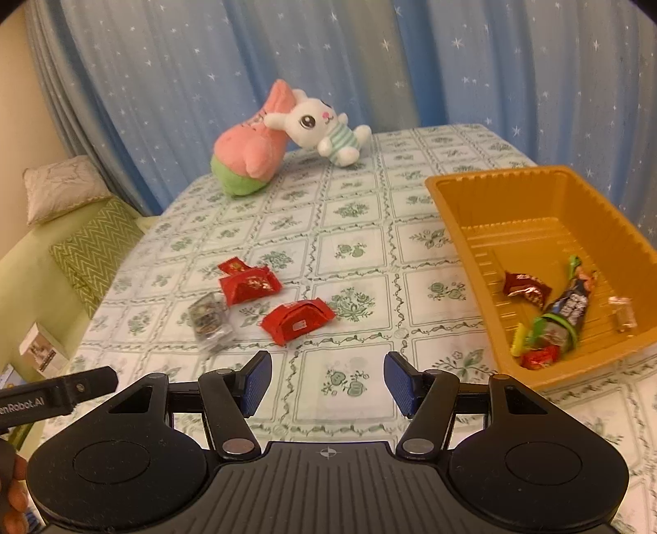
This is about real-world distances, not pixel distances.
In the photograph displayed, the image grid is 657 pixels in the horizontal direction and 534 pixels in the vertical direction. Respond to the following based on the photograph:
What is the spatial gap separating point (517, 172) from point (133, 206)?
1.513 m

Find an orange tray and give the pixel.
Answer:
(452,197)

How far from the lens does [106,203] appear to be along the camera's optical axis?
3.541ft

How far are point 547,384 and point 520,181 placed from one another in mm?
272

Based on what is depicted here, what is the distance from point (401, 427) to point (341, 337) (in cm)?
10.3

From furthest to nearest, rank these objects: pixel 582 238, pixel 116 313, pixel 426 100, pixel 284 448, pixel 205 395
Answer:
pixel 426 100
pixel 116 313
pixel 582 238
pixel 205 395
pixel 284 448

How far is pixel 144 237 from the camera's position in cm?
57.7

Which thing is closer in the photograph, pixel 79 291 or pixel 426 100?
pixel 426 100

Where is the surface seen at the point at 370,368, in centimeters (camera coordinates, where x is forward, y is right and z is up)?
(24.9, 3.6, -7.0)

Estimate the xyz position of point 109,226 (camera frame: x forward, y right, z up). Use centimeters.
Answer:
(102.8, -90.6, 24.1)

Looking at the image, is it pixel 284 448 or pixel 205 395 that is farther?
pixel 205 395

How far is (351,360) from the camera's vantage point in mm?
260

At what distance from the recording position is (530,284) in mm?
242

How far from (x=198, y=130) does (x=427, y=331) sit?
39.84 inches

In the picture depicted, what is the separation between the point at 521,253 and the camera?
0.295 m

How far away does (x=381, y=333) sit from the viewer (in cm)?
27.3

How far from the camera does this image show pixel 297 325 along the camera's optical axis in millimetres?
287

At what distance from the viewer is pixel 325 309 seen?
0.971ft
